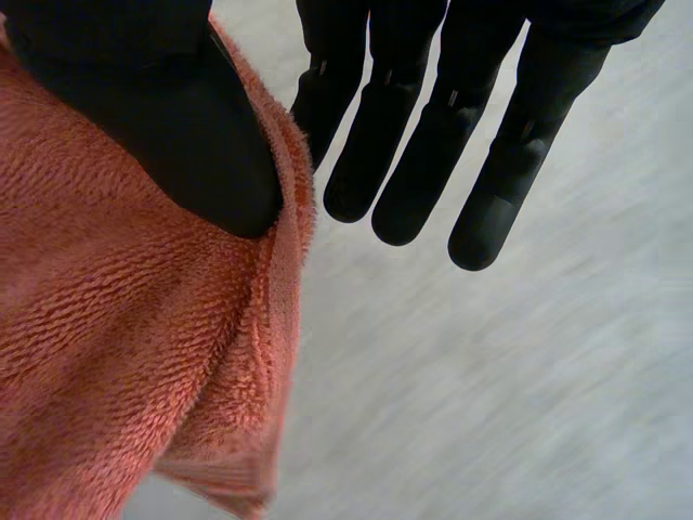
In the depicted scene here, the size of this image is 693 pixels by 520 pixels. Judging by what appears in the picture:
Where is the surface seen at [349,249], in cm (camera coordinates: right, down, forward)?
(0.8, -0.9, 56.1)

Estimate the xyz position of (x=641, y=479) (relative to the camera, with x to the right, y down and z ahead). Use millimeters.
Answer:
(416, 311, 589)

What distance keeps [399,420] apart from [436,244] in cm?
23.7

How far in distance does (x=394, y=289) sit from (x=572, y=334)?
270mm

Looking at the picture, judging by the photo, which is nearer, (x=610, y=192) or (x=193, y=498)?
(x=193, y=498)

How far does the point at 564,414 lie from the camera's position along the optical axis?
58.3 cm

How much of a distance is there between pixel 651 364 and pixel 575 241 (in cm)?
21.2

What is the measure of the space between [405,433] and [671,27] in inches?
32.13

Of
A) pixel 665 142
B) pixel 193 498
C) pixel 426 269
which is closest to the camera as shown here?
pixel 193 498

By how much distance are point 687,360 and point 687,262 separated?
15.1cm

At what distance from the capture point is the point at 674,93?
71.4 centimetres

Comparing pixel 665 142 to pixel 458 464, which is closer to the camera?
pixel 458 464

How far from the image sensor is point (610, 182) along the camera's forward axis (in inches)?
25.93

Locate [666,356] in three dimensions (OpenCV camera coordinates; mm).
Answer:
(482, 150, 629)

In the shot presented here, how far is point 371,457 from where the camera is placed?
0.525 meters

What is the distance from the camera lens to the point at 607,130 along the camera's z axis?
67.3cm

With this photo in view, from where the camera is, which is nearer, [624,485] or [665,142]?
[624,485]

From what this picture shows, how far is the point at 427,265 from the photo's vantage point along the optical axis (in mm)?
578

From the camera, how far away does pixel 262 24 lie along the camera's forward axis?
23.15 inches

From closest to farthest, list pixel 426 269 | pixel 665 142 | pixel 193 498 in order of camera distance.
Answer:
pixel 193 498 → pixel 426 269 → pixel 665 142

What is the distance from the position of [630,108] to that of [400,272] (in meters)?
0.488

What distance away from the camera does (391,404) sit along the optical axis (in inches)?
21.26

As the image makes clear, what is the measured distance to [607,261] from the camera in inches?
24.99
